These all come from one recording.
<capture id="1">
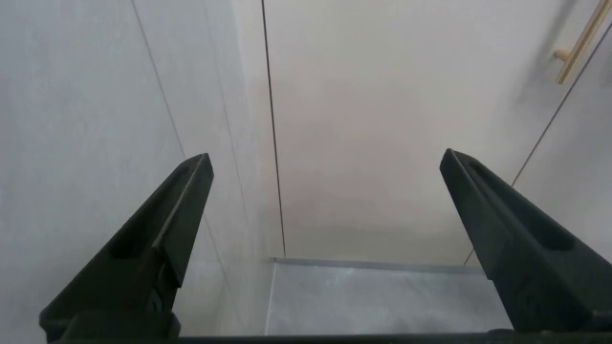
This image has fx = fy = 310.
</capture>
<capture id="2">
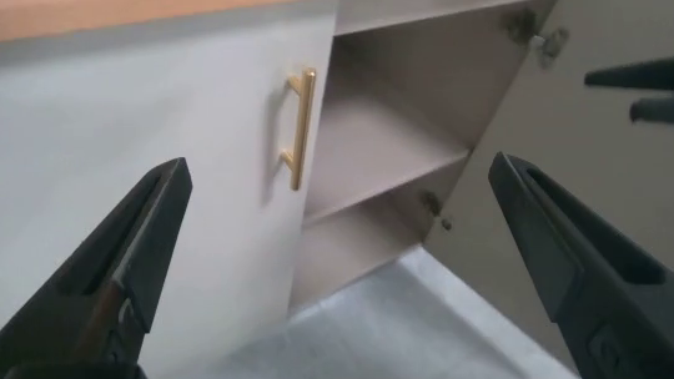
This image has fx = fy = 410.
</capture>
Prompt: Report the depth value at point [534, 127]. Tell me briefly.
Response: Somewhere near 679 millimetres.

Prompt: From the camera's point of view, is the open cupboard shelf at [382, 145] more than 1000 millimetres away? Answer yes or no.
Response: No.

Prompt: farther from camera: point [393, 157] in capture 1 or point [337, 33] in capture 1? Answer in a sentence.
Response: Point [393, 157] in capture 1 is deeper.

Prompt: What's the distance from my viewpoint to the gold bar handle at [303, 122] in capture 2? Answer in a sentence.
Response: That's 382 millimetres.

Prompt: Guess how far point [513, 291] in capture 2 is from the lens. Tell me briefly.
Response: Depth: 847 millimetres.

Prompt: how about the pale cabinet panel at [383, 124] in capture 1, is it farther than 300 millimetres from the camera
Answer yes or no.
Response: Yes.

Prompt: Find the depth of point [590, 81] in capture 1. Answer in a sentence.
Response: That's 507 millimetres.

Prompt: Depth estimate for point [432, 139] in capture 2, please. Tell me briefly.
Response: Close to 791 millimetres.

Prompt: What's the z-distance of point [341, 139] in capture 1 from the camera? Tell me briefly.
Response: Roughly 609 millimetres from the viewpoint.

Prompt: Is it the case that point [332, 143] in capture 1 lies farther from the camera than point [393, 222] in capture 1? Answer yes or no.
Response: No.

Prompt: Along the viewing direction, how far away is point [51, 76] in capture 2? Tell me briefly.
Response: Roughly 250 millimetres from the viewpoint.

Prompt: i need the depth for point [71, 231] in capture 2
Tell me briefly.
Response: 344 millimetres from the camera.

